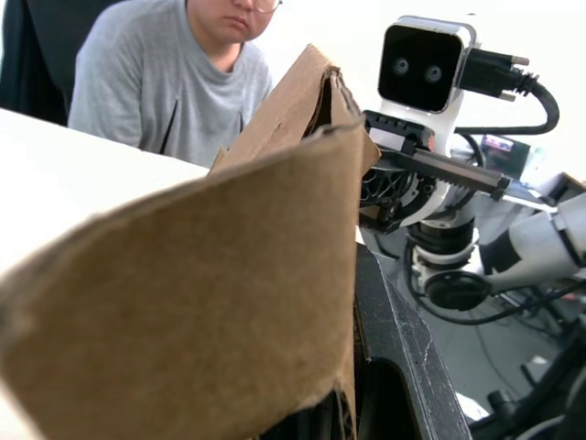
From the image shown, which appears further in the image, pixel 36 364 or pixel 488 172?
pixel 488 172

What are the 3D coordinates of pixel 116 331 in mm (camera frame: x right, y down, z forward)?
(-25, 16, 51)

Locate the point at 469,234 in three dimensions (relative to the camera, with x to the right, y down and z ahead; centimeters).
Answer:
(16.6, 1.4, 33.7)

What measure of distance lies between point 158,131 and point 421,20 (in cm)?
76.5

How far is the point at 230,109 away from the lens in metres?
0.903

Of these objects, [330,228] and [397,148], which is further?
[397,148]

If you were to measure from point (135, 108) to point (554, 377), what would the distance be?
0.883m

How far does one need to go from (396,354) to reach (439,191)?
151mm

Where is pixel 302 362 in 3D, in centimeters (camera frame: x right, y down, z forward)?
(0.2, 2.4, 6.0)

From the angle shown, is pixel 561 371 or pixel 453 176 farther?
pixel 561 371

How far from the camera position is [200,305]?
0.177 feet

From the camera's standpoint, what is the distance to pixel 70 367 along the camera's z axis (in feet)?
0.160

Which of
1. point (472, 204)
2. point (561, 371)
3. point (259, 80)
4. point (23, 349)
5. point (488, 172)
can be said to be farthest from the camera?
point (259, 80)

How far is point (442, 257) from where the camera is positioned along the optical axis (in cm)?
35.4

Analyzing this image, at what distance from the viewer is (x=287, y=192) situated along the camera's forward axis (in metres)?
0.055

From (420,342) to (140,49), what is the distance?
0.846 metres

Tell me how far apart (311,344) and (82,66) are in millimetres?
886

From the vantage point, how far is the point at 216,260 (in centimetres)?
5.4

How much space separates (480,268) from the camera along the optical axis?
1.224 feet

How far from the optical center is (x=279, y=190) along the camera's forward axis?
0.055 metres

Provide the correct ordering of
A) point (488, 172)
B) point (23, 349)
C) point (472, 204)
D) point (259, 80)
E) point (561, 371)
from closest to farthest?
point (23, 349) < point (488, 172) < point (472, 204) < point (561, 371) < point (259, 80)

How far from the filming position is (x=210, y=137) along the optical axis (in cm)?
91.1

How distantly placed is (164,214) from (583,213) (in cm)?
39.0
